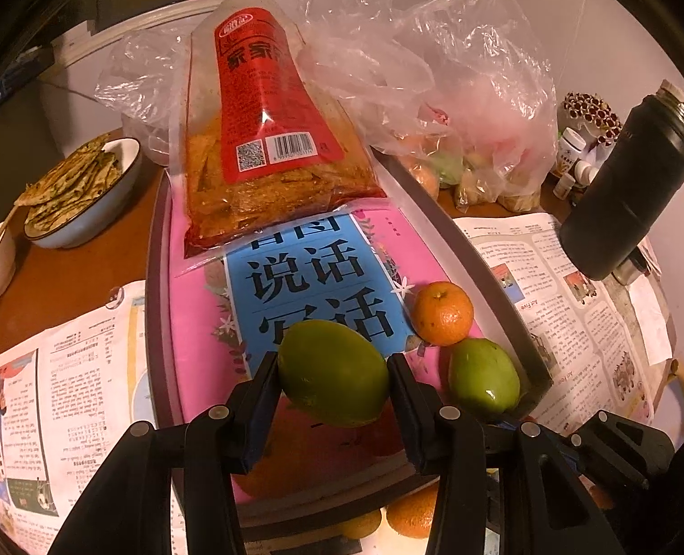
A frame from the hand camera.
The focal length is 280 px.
Need depth of the spot at x=144, y=109 from the camera.
A) 64 millimetres B) 117 millimetres C) 214 millimetres
Answer: C) 214 millimetres
Please tell me the depth of the spot at x=143, y=430 as seen from the camera.
A) 19 millimetres B) 33 millimetres C) 59 millimetres D) 104 millimetres
Answer: C) 59 millimetres
Please estimate how far the spot at x=115, y=199 lies from the spot at x=144, y=109.
A) 66 millimetres B) 114 millimetres C) 38 millimetres D) 199 millimetres
Answer: B) 114 millimetres
Depth-wise, the spot at x=115, y=199 or the spot at x=157, y=289: which comes first?
A) the spot at x=157, y=289 B) the spot at x=115, y=199
Answer: A) the spot at x=157, y=289
Which is the more faraway one, the spot at x=146, y=406 or the spot at x=427, y=281?
A) the spot at x=146, y=406 B) the spot at x=427, y=281
Answer: B) the spot at x=427, y=281
Camera distance of the spot at x=133, y=119?
A) 106 millimetres B) 308 millimetres C) 151 millimetres D) 216 millimetres
Answer: D) 216 millimetres
Give me the direct distance from the spot at x=146, y=406 to the spot at x=427, y=281.
A) 224 millimetres B) 453 millimetres C) 915 millimetres D) 1848 millimetres
Answer: A) 224 millimetres
Please compute the straight-line distance between the spot at x=157, y=289 and the spot at x=143, y=430.
A) 127 millimetres B) 72 millimetres
Answer: A) 127 millimetres
